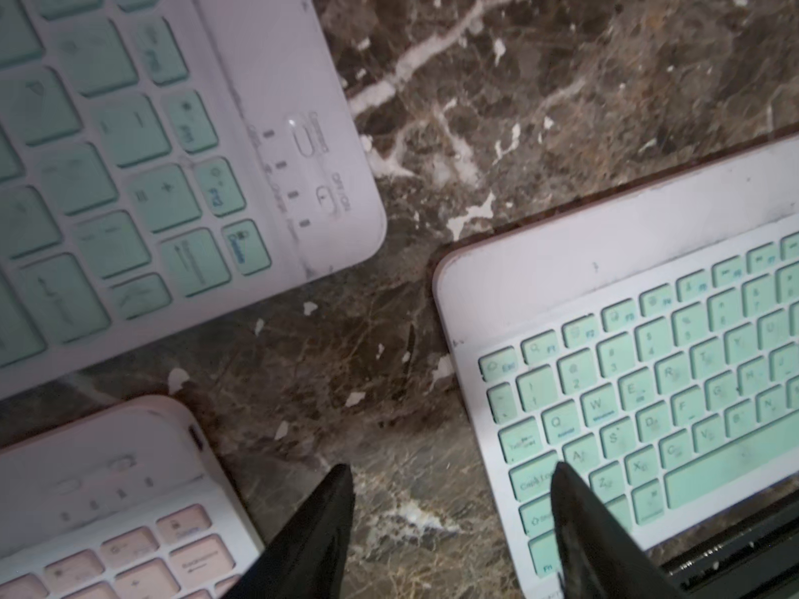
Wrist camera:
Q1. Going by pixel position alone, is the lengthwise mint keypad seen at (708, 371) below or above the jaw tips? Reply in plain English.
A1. In the photo, the lengthwise mint keypad seen at (708, 371) is above the jaw tips.

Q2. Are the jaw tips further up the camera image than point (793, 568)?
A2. Yes.

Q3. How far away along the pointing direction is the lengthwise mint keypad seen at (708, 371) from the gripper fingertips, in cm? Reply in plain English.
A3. Projected onto the approach axis, the distance from the fingertips to the lengthwise mint keypad seen at (708, 371) comes to 5.2 cm.

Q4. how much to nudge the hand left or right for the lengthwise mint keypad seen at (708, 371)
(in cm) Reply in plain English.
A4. Seen from the wrist camera, the lengthwise mint keypad seen at (708, 371) is offset from the fingertips by 11.2 cm right.

